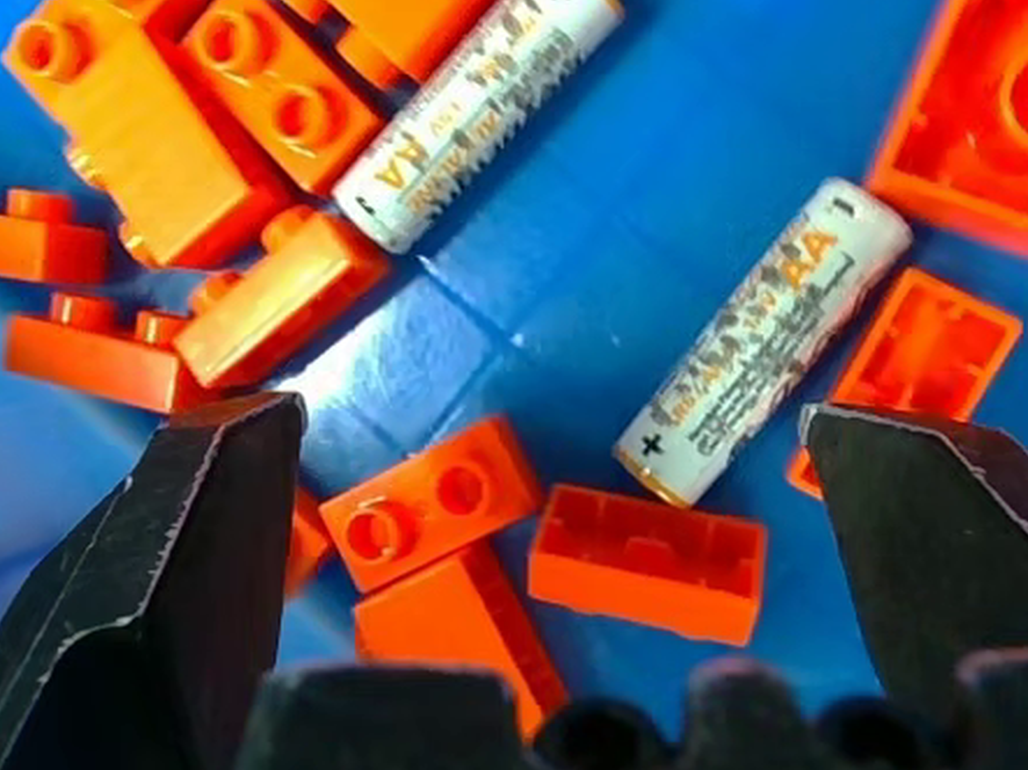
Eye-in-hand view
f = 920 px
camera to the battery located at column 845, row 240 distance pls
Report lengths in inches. 5 in
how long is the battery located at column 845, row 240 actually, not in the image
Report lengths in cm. 5 cm
